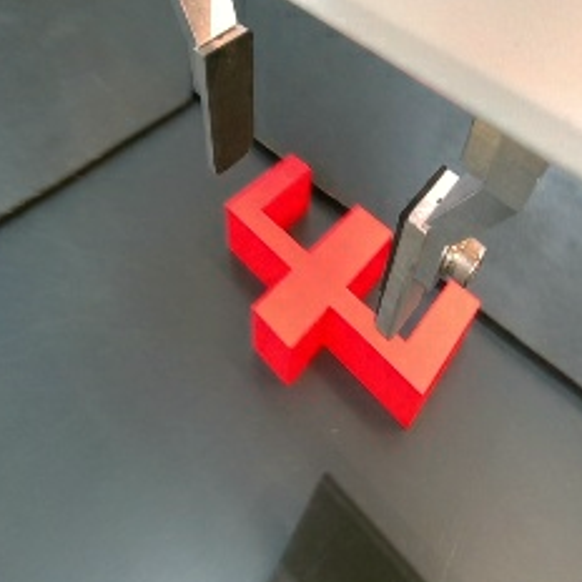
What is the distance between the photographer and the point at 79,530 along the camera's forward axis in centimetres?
18.8

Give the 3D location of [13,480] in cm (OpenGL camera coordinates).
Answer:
(-14.5, -7.5, -19.8)

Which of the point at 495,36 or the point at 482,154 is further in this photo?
the point at 482,154

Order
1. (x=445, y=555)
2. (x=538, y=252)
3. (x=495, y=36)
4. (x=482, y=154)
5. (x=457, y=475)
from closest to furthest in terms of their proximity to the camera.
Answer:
1. (x=495, y=36)
2. (x=482, y=154)
3. (x=445, y=555)
4. (x=457, y=475)
5. (x=538, y=252)

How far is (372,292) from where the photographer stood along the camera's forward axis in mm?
272

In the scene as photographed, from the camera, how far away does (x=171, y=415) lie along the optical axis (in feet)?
0.730

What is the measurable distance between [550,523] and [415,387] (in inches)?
3.47

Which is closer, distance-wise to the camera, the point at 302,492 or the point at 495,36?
the point at 495,36

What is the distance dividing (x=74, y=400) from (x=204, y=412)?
3.02 inches

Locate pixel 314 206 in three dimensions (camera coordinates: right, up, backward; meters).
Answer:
(0.019, 0.051, -0.321)

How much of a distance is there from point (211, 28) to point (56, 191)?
23.4 cm

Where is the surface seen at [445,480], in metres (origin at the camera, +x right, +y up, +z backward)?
(0.084, -0.077, -0.213)

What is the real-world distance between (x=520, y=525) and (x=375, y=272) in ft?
0.439

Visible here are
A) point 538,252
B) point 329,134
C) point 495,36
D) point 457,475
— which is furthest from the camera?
point 329,134

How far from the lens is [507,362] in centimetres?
25.5

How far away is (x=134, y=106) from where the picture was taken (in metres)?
0.346

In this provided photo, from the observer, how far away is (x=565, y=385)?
24.9cm

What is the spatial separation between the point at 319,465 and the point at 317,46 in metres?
0.252

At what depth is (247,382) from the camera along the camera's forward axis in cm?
23.6

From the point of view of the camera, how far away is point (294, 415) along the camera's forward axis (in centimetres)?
22.7

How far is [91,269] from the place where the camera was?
0.899ft

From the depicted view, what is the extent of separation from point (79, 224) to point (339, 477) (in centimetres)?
23.7

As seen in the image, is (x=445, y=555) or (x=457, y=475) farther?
(x=457, y=475)
